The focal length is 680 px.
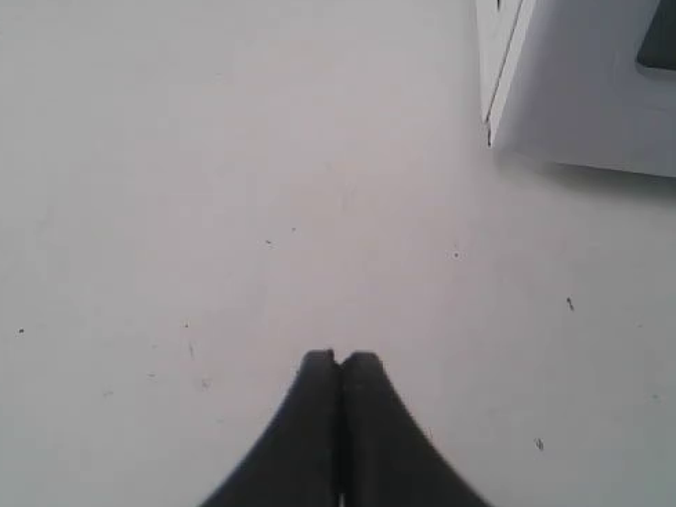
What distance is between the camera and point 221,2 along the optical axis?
1.636ft

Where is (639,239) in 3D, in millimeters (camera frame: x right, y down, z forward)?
(153, -7, 350)

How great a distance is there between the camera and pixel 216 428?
25.0 centimetres

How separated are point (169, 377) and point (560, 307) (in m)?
0.17

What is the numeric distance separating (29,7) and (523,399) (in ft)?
1.35

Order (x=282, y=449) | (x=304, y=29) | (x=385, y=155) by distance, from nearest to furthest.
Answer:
(x=282, y=449), (x=385, y=155), (x=304, y=29)

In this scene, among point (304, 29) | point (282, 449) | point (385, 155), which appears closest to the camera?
point (282, 449)

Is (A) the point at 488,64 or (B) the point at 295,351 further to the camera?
(A) the point at 488,64

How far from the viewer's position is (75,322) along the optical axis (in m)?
0.28

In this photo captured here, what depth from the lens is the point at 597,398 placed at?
276 millimetres

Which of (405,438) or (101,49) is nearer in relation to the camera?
(405,438)

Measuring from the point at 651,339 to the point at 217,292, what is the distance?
190 mm

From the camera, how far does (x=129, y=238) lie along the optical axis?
316 mm

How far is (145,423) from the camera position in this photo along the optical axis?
249 millimetres

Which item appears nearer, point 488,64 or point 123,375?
point 123,375

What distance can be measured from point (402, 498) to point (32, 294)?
0.823 ft

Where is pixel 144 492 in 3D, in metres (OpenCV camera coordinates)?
(-0.064, 0.079, 0.232)

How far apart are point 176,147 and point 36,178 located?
2.83 inches

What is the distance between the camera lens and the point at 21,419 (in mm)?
246

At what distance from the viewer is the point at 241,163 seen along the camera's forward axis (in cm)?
36.3

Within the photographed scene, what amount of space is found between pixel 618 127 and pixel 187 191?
0.713 ft

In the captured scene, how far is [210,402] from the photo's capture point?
25.8 cm

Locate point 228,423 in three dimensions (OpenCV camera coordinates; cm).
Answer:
(-4.0, 6.2, 25.3)
